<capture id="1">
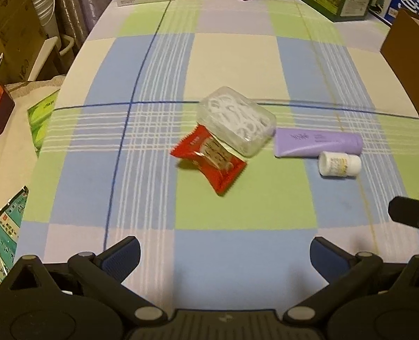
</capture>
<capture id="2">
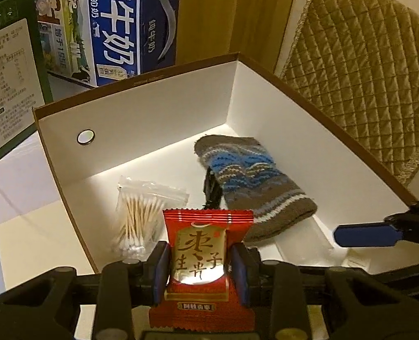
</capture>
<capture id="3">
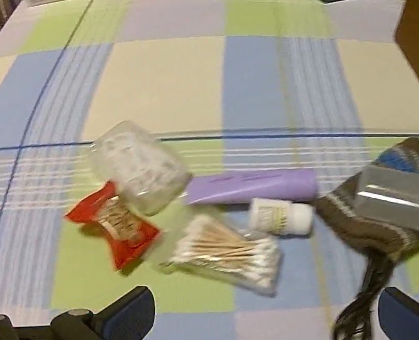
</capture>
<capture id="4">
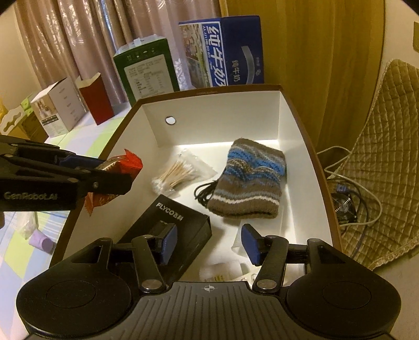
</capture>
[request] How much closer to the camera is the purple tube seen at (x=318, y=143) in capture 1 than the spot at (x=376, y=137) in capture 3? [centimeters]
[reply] 8.6 centimeters
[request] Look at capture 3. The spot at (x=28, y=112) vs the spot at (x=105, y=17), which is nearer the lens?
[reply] The spot at (x=28, y=112)
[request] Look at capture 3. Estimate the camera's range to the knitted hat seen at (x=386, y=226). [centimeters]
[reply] Roughly 26.4 centimeters
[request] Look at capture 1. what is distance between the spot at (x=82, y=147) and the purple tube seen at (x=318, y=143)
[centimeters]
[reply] Roughly 28.6 centimeters
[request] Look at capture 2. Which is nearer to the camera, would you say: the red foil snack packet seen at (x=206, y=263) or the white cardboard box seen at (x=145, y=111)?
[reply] The red foil snack packet
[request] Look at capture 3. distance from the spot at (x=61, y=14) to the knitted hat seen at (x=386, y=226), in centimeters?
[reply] Roughly 53.8 centimeters
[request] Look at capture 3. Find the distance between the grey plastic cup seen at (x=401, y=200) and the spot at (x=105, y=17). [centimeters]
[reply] Roughly 46.5 centimeters
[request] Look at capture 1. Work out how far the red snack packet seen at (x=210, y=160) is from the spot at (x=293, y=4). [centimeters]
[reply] Roughly 47.9 centimeters
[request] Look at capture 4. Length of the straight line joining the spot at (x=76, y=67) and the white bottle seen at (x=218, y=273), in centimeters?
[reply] Roughly 176.6 centimeters
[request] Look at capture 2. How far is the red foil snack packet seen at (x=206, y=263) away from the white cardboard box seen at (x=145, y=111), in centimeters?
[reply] Roughly 22.3 centimeters
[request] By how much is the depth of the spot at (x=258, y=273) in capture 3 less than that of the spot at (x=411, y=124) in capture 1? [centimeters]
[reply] 6.0 centimeters
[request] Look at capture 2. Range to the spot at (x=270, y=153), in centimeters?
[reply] Roughly 37.4 centimeters
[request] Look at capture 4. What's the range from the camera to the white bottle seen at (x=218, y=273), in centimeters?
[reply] Roughly 19.8 centimeters
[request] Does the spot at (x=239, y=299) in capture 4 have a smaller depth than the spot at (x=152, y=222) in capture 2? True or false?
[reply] True
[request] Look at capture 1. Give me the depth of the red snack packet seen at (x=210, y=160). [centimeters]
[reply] Roughly 26.0 centimeters
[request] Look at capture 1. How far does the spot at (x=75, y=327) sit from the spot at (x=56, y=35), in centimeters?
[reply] Roughly 161.1 centimeters
